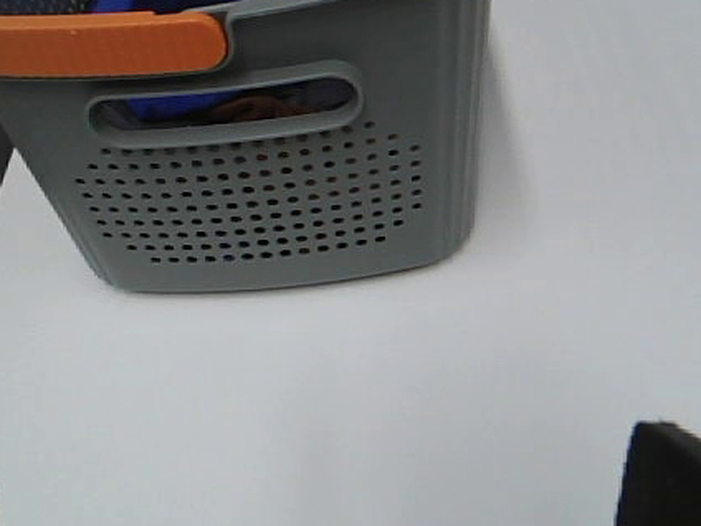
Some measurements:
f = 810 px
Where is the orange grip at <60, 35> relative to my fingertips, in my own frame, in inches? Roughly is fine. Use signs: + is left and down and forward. 4, -2, 9
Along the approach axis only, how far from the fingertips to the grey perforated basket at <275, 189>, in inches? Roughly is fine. 11
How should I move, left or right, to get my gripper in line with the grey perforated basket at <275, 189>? left
